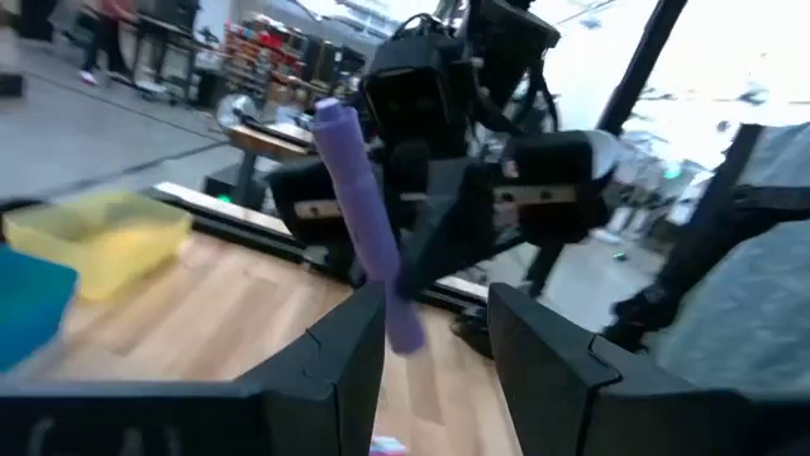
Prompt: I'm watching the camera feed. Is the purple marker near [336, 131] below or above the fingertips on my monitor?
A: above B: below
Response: A

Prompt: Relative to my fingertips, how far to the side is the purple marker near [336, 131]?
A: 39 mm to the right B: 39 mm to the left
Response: B

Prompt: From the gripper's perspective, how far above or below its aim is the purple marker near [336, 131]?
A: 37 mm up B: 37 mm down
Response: A

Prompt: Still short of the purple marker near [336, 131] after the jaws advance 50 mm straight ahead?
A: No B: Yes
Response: B

